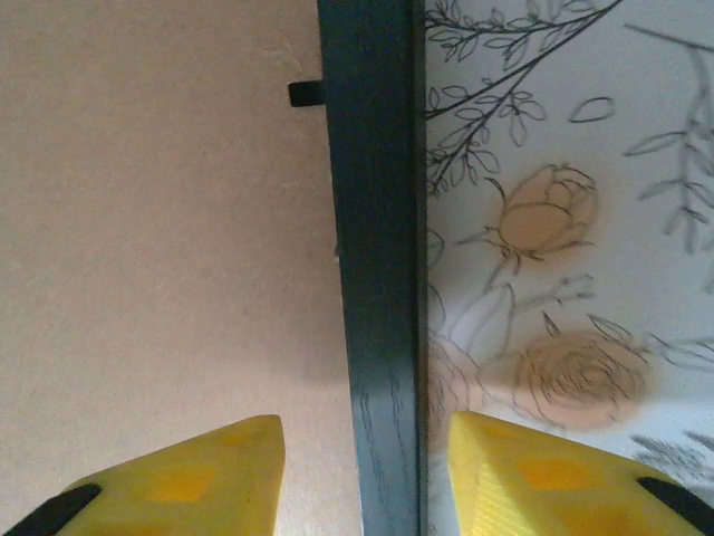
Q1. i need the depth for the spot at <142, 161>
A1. 10.5 centimeters

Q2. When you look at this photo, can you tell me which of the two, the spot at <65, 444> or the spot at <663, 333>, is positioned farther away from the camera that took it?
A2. the spot at <65, 444>

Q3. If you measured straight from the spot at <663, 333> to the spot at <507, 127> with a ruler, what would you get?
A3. 5.2 centimeters

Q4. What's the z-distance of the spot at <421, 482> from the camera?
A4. 11.0 centimeters

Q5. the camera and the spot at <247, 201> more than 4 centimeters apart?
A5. yep

